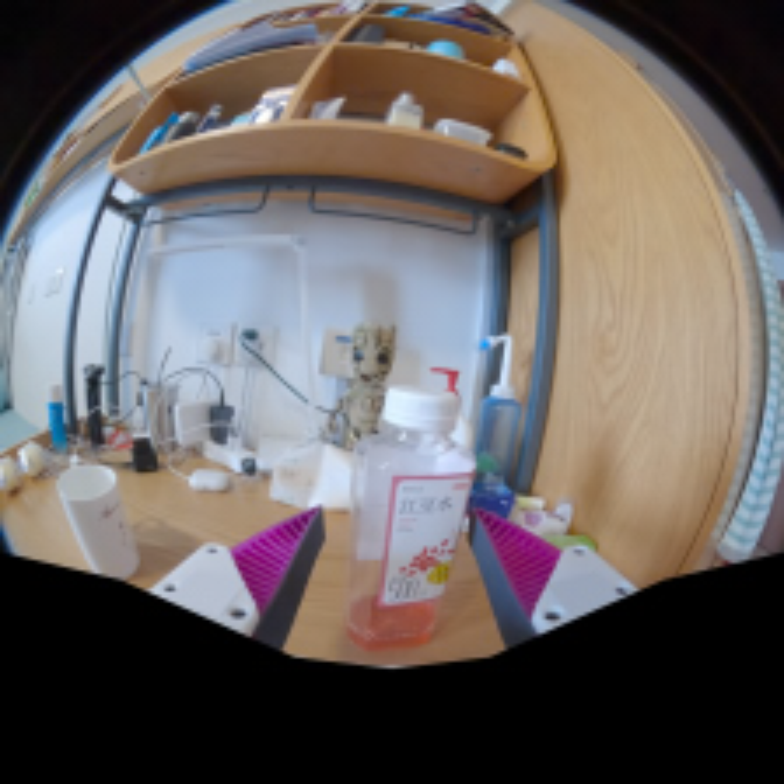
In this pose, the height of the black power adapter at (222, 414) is 9.4 cm.
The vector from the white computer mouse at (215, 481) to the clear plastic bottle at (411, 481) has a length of 34.6 cm.
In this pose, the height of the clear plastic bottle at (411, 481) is 19.1 cm.
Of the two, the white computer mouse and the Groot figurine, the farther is the Groot figurine.
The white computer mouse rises 2.1 cm from the work surface.
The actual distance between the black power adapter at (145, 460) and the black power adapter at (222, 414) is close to 16.4 cm.
